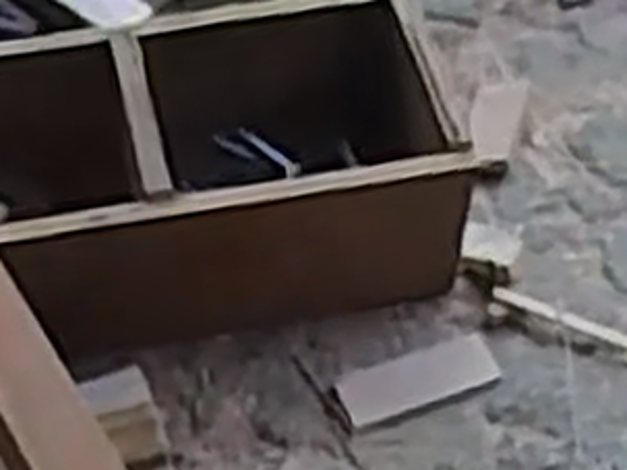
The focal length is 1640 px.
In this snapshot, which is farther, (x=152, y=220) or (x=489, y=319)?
(x=489, y=319)

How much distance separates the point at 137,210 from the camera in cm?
73.4

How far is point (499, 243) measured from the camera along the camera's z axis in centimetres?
84.6

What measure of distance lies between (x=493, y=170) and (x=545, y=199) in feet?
0.103

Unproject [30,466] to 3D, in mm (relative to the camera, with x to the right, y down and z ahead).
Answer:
(-100, 82, 577)

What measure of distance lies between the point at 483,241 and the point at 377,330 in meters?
0.075

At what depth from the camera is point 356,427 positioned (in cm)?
78.6

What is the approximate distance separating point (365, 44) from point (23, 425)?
0.325 m

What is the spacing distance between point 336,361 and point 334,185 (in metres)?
0.103

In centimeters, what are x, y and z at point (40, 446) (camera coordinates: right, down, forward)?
(-9.7, 7.5, 58.0)

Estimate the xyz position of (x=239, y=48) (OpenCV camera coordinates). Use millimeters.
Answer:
(-37, -94, 826)

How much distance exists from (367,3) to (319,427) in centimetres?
21.1

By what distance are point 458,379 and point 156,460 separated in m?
0.152

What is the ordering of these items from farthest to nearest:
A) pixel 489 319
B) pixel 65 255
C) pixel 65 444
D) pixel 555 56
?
pixel 555 56 > pixel 489 319 > pixel 65 255 > pixel 65 444

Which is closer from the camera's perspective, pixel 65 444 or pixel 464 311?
pixel 65 444

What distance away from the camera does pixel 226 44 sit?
2.704 ft

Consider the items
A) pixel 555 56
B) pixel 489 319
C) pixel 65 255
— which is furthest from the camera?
pixel 555 56

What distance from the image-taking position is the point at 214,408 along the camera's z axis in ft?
2.597

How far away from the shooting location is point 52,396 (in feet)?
1.953

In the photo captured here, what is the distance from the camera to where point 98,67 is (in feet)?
2.638

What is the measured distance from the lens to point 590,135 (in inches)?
36.03

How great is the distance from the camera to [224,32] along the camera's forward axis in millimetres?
820

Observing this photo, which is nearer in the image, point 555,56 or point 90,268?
point 90,268
